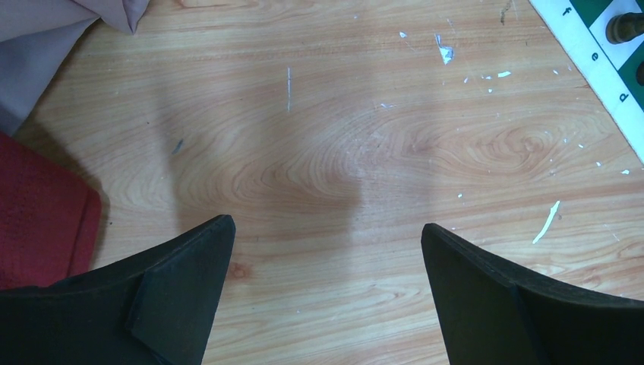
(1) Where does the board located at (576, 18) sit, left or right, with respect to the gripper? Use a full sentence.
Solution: Aligning the TCP with the board located at (576, 18) requires a shift to the right.
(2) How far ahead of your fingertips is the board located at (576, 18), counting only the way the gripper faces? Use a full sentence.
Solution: The gripper's remaining advance to be level with the board located at (576, 18) is 13.3 centimetres.
